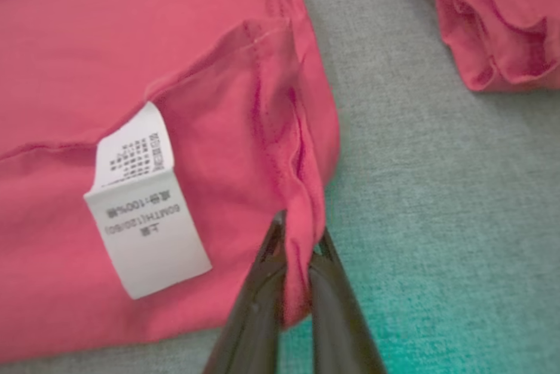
Question: Give the 3D distance separating the red fabric at 94,35 and the white care label at 134,197. (Unit: inches) Roughly is fine. Just the number.
Answer: 5

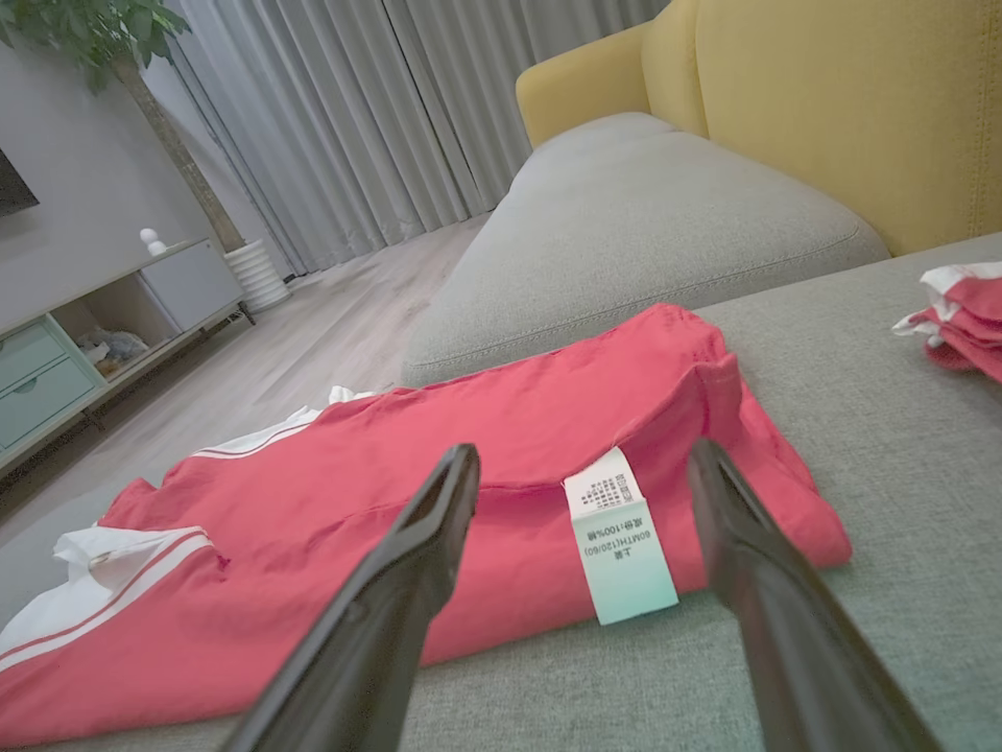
Question: Give the 3D distance separating the red fabric at 294,508 and the white care label at 633,591. (Unit: inches) Roughly is fine. Just the number.
Answer: 8

